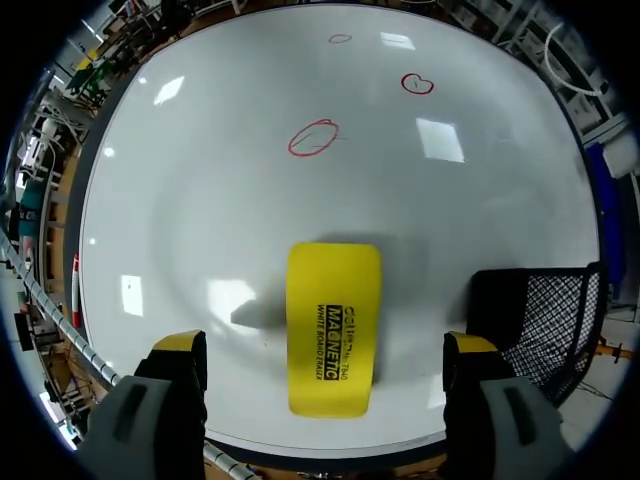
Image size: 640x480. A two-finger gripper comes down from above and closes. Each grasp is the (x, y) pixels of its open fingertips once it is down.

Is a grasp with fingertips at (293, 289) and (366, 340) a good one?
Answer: No

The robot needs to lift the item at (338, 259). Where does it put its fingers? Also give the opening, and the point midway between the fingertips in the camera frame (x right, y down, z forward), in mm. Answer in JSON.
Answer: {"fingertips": [[276, 330], [387, 333]], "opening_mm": 71, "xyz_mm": [4, 55, 123]}

